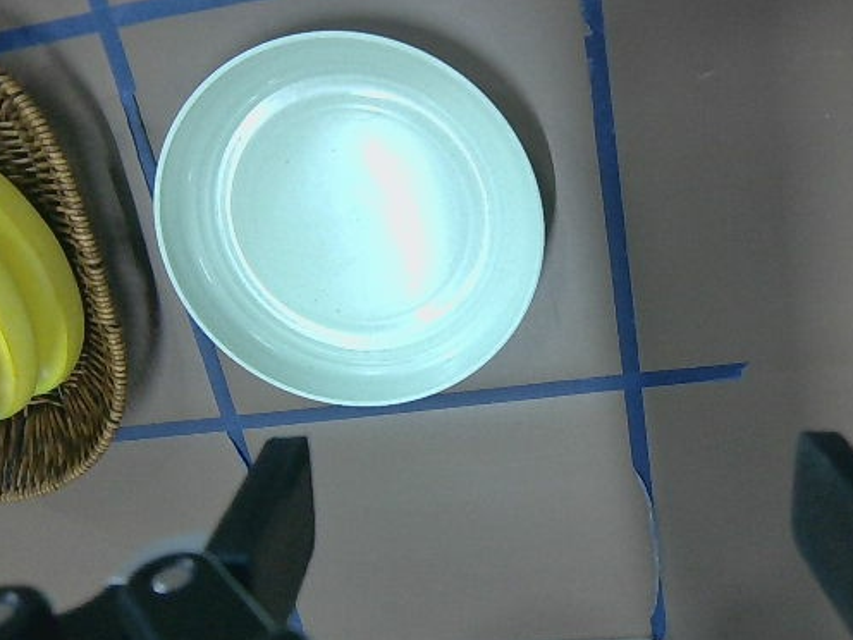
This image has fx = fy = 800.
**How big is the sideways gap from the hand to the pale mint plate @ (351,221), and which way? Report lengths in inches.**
Maybe 3.6 inches to the left.

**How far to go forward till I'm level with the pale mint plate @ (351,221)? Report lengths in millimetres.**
264 millimetres from the fingertips.

